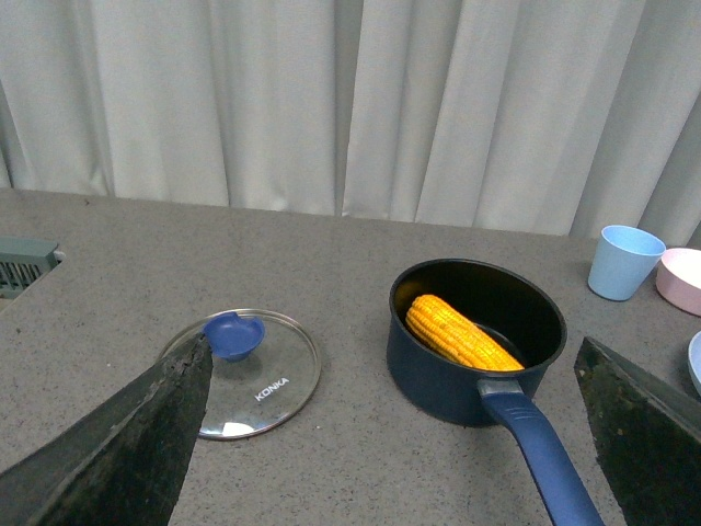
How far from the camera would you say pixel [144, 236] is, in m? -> 0.659 m.
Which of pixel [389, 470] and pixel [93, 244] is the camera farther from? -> Pixel [93, 244].
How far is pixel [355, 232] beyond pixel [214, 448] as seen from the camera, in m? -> 0.330 m.
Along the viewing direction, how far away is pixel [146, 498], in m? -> 0.074 m.
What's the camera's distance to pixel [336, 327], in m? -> 0.518 m.
